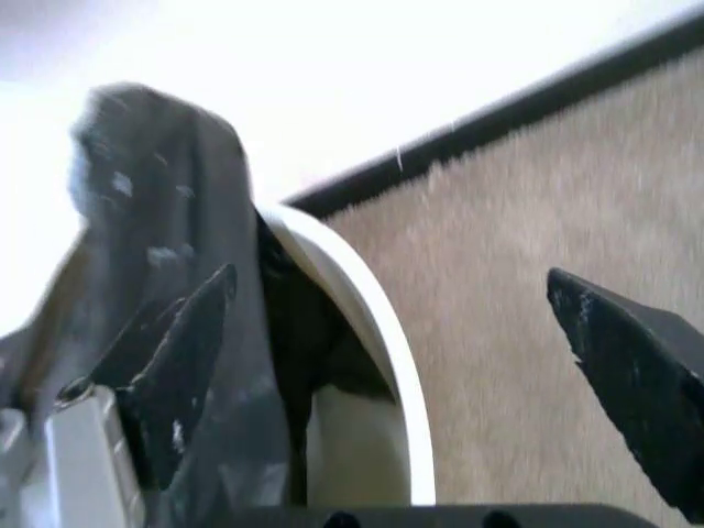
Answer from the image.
Operator: For this image, determine the depth of pixel x=549, y=474. Roughly is fine.
Robot: 36 centimeters.
Operator: Between pixel x=607, y=481 and pixel x=481, y=305, what's closest to the camera?
Robot: Pixel x=607, y=481.
Operator: is the camera less than 81 centimeters away from pixel x=557, y=86
Robot: Yes.
Operator: Which is at a greater distance from the camera, pixel x=331, y=427 or pixel x=224, y=186?
Robot: Pixel x=331, y=427.
Operator: Give the depth of pixel x=583, y=248 relative to the camera. Roughly is fine.
Robot: 43 centimeters.
